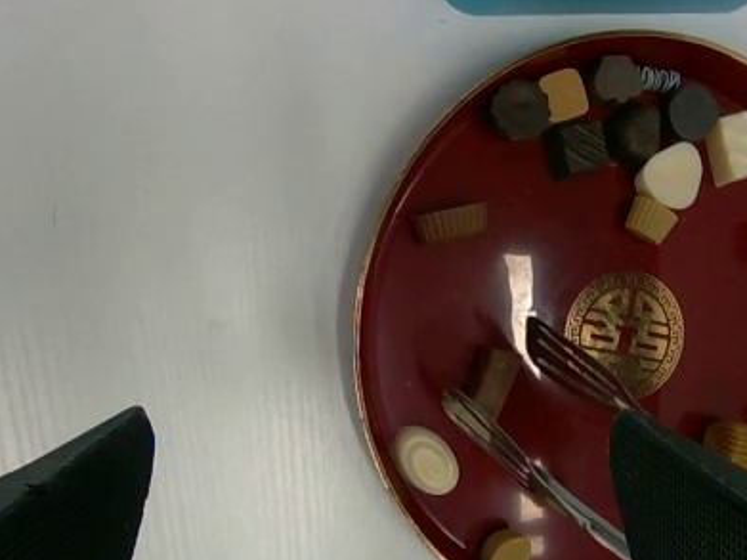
To fit around the chocolate seen at [520, 113], the fingers should spread 2.9 cm.
